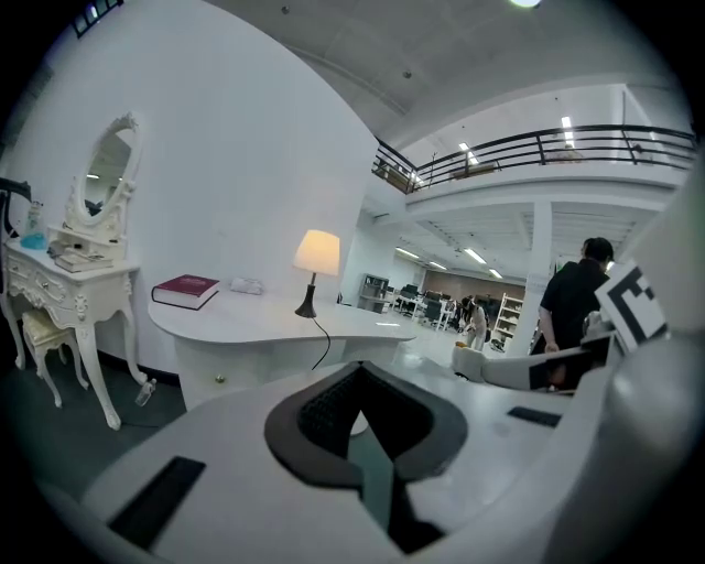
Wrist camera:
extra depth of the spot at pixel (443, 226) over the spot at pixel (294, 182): 278.8 cm.
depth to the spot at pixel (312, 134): 86.6 cm.
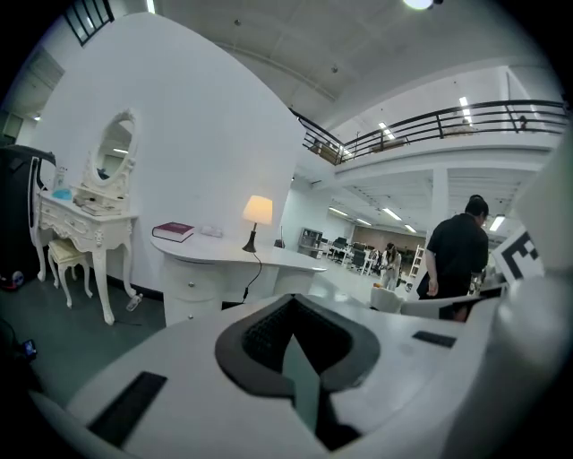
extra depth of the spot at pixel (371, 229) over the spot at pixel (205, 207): 473.9 cm.
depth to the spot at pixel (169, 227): 65.8 cm.
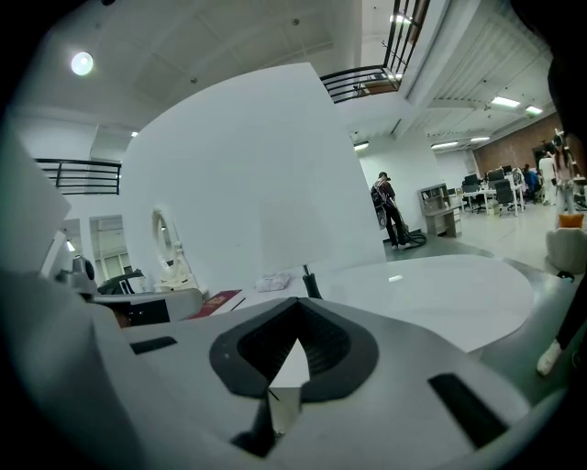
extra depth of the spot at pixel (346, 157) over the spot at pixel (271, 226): 28.3 cm.
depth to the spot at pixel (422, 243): 232.6 cm.
